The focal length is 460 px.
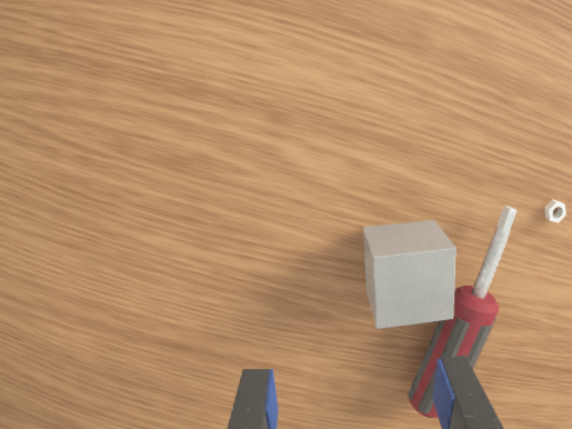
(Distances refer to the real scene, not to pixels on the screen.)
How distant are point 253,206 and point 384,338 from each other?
0.10 metres

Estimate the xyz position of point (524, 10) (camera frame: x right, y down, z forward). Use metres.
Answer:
(0.106, -0.091, 0.174)

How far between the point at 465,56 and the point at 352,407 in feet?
0.64

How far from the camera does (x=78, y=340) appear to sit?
0.783ft

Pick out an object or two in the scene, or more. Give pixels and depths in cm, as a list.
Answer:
- nut [559,213]: 20.2 cm
- block [409,273]: 18.0 cm
- screwdriver [464,322]: 19.8 cm

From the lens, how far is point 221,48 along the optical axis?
186mm

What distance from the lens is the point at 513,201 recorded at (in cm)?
20.3

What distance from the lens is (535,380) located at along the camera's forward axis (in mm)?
239

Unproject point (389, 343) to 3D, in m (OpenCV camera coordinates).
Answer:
(0.053, 0.068, 0.231)

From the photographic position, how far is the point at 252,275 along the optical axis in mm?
220

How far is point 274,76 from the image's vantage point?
18.9 centimetres

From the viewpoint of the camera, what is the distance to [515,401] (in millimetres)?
245

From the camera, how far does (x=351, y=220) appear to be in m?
0.21
